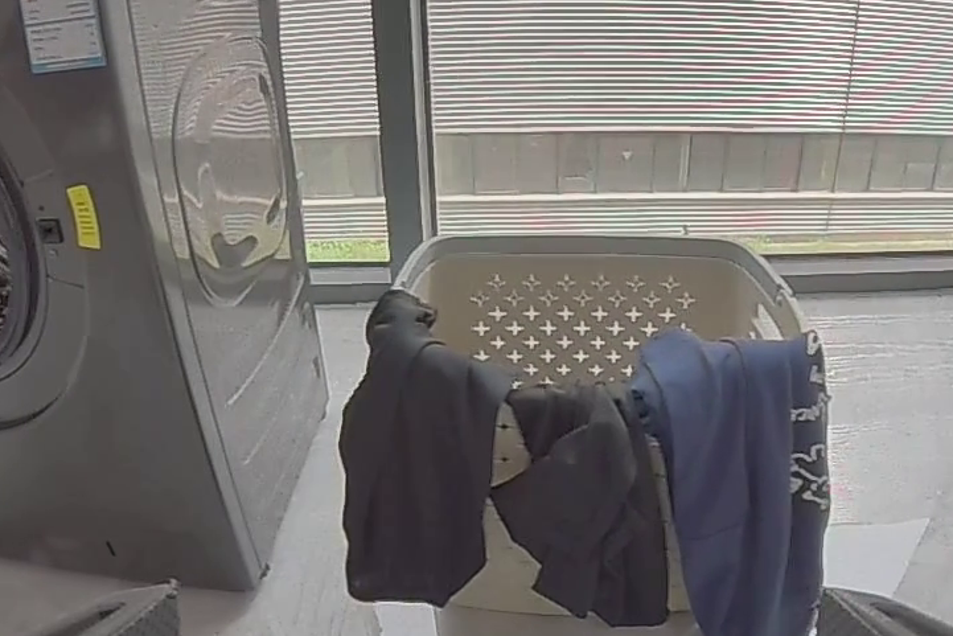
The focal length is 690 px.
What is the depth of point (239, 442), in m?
0.697
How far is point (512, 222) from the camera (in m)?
1.388
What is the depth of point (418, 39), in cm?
114.3
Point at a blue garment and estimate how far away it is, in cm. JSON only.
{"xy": [738, 417], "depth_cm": 51.8}
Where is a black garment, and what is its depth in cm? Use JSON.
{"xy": [420, 417], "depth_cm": 54.6}
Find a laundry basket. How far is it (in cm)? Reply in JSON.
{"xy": [562, 311], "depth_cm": 80.6}
